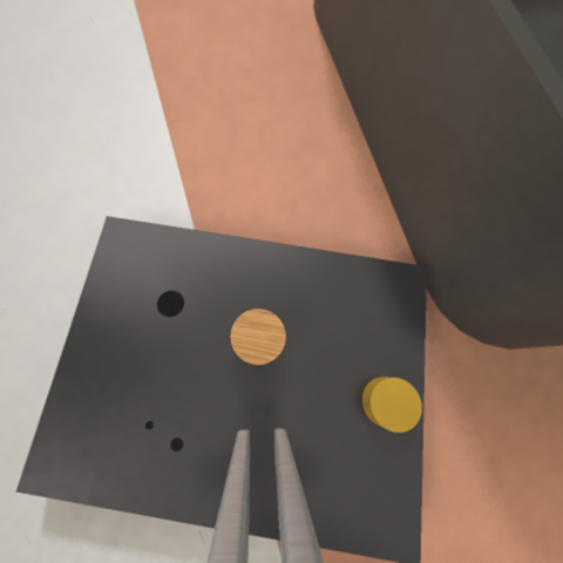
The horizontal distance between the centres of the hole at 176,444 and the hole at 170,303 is 0.076 m.
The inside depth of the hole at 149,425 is 0.006 m.
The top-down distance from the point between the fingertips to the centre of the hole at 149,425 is 0.060 m.
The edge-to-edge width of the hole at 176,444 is 0.007 m.
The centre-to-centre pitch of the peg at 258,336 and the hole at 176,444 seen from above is 0.069 m.
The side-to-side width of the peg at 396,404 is 0.026 m.
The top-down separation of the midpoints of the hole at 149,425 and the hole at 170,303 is 0.067 m.
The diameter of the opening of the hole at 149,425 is 0.005 m.
